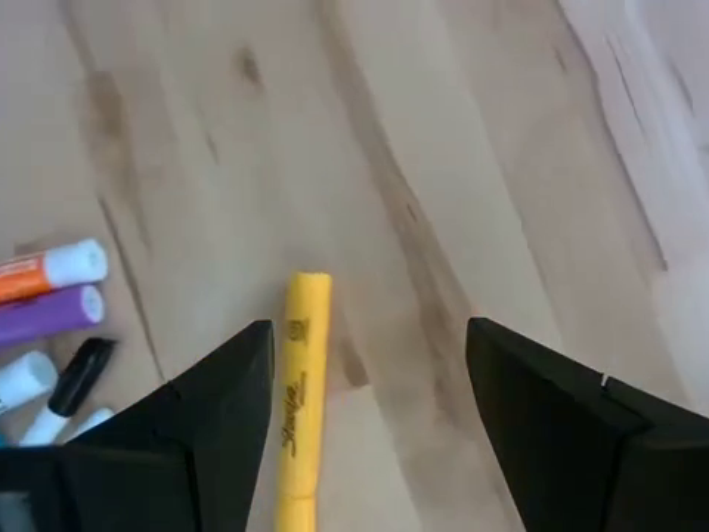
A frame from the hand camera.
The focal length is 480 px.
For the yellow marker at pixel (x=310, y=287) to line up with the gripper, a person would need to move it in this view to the right.
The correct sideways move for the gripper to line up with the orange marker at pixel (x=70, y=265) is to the left.
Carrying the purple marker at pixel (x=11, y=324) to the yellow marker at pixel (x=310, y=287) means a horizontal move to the right in the frame.
